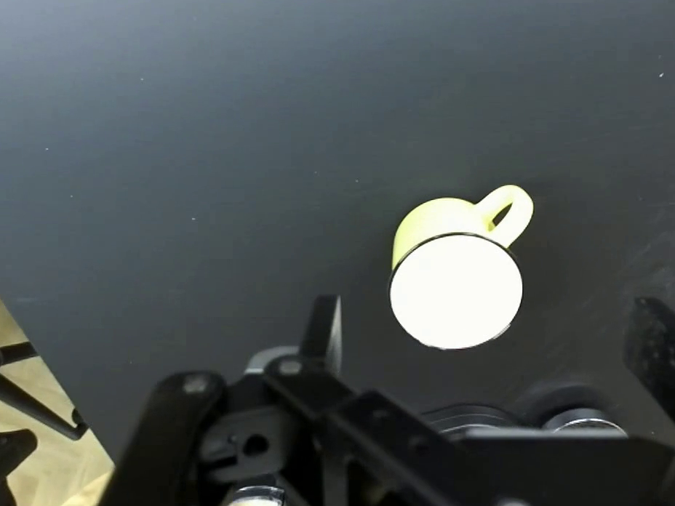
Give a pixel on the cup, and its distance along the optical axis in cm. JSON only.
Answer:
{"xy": [436, 218], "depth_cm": 38.4}

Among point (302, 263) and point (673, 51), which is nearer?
point (673, 51)

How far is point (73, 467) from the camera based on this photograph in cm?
162.2

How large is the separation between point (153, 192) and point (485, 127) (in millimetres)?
268

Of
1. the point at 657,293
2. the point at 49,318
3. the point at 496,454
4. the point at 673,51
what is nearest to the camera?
the point at 496,454

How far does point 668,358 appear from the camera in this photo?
12.9 centimetres

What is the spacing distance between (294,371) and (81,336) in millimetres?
463

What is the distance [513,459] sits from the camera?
8.6 cm

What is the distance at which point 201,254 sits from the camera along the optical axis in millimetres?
467

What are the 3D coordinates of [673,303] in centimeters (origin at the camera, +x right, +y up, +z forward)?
(30.0, -4.5, 45.2)

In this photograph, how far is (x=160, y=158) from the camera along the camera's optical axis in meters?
0.432

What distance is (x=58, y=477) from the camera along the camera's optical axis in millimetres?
1639

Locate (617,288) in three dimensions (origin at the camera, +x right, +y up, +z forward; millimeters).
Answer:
(247, -31, 450)

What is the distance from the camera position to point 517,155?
40.6cm

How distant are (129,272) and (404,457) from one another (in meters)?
0.443

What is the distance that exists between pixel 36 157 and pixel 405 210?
0.292 metres

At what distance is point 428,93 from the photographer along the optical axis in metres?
0.391
